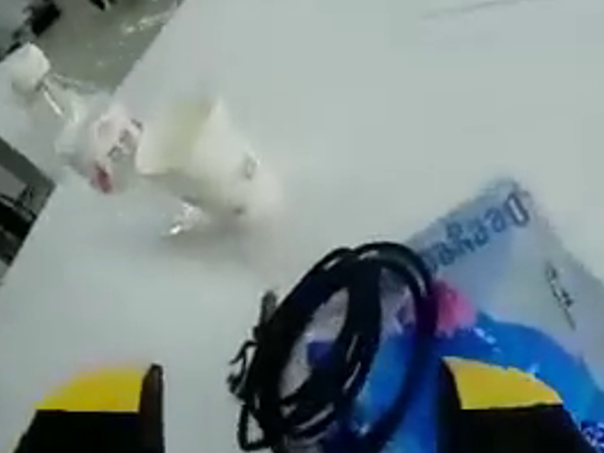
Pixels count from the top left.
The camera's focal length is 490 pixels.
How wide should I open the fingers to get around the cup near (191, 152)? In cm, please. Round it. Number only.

6

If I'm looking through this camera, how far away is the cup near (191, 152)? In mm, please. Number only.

276

